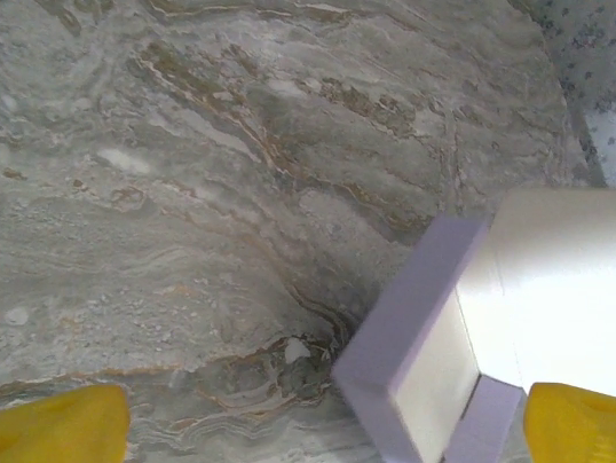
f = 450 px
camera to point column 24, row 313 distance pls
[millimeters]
roughly 251mm
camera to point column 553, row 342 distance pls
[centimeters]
roughly 32.6cm
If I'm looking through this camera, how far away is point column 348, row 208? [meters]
roughly 0.397m
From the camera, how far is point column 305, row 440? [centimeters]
roughly 32.1cm
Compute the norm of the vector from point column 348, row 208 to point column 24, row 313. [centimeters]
roughly 25.2cm
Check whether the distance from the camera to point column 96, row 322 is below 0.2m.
no
